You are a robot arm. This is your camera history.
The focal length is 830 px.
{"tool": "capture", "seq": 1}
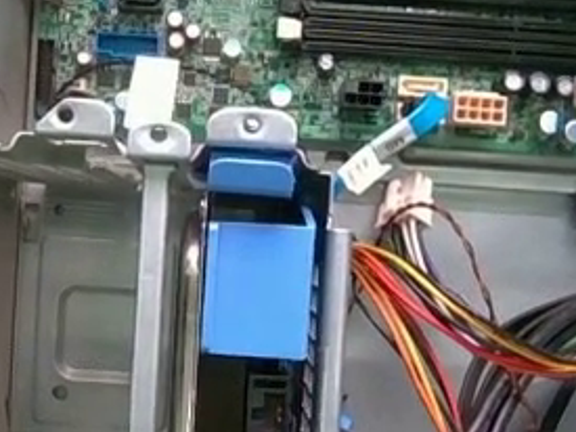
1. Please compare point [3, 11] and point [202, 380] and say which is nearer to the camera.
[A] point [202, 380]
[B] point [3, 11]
A
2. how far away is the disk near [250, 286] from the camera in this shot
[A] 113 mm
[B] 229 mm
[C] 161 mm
C
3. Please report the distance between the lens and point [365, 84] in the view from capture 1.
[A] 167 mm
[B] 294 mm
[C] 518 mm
B
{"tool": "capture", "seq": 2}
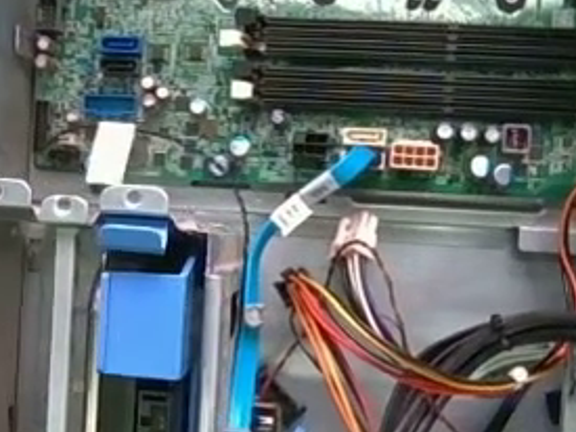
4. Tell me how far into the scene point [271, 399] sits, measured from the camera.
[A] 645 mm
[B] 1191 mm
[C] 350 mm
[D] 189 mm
C
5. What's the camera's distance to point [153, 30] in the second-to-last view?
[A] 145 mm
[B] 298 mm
B
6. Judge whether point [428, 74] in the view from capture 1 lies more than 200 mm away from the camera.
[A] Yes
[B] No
A
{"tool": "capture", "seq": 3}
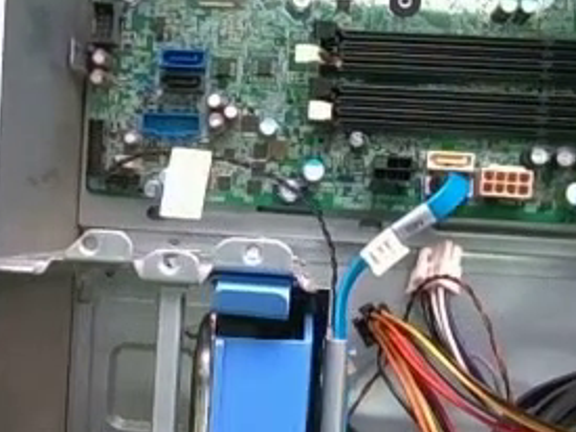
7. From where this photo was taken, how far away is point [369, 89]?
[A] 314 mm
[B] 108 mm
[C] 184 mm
A
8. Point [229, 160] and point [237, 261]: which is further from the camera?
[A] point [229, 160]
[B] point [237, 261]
A
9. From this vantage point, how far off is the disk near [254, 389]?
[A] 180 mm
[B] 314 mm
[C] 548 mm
A
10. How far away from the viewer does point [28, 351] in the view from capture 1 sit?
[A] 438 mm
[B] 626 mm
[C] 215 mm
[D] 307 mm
D
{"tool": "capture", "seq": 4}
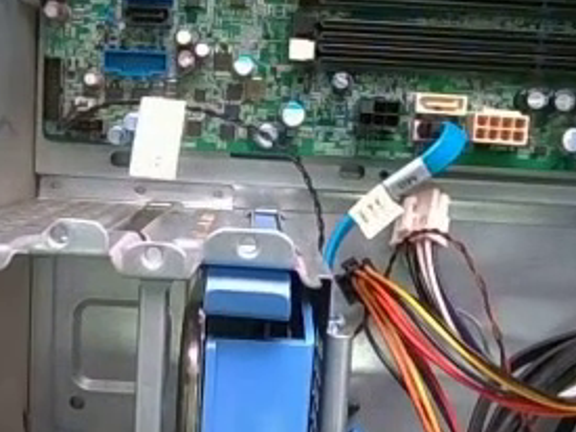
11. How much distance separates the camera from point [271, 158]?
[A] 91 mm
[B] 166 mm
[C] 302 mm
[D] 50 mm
C
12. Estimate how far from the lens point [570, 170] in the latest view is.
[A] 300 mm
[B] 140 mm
A
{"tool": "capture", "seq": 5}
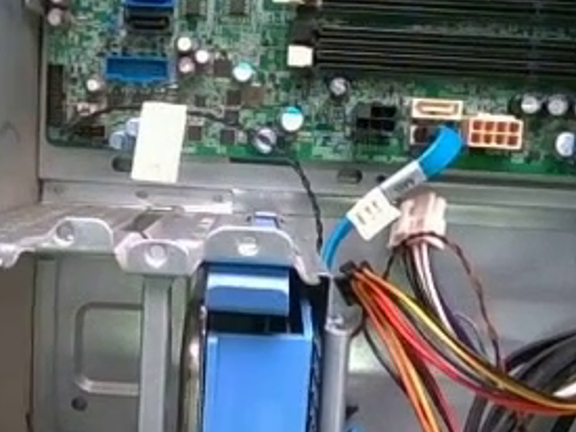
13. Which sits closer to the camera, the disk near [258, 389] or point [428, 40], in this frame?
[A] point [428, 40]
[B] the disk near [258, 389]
B
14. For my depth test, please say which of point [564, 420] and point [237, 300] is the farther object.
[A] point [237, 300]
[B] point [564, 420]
B
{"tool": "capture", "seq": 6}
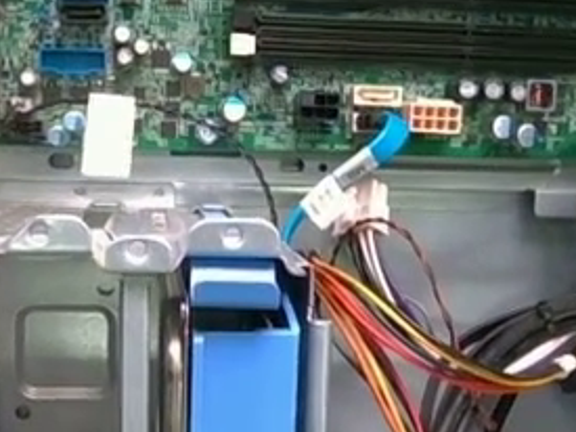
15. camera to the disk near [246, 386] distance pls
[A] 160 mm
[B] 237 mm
A
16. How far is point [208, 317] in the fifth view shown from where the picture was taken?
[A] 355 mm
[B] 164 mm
B
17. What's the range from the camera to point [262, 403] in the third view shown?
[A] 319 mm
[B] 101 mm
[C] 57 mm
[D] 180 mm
D
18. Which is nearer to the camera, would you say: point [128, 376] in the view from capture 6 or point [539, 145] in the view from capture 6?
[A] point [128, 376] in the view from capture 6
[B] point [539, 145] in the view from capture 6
A
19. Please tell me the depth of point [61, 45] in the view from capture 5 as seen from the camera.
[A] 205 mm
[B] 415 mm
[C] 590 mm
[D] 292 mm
D
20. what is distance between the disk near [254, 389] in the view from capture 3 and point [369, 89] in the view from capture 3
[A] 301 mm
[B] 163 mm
B
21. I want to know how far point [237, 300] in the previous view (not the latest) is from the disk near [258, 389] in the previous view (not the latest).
20 mm
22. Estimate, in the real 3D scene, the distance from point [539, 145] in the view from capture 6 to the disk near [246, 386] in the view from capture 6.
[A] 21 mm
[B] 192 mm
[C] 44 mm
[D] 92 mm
B
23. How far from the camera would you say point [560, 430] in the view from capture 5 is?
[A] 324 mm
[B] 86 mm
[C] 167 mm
A
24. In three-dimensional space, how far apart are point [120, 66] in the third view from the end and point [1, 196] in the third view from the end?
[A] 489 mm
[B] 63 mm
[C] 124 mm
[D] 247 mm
B
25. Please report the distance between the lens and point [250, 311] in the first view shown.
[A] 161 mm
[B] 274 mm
A
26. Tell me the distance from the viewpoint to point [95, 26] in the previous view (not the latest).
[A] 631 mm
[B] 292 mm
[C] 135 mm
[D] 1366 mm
B
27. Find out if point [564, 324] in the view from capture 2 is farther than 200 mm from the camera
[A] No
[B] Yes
B
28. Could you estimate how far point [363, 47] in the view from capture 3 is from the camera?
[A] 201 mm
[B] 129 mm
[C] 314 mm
C
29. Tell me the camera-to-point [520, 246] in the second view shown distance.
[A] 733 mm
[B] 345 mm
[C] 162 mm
B
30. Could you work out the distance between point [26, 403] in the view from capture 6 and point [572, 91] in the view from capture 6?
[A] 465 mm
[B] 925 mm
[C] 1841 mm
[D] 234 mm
D
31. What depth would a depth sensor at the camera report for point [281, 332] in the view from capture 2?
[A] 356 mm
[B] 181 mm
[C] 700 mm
A
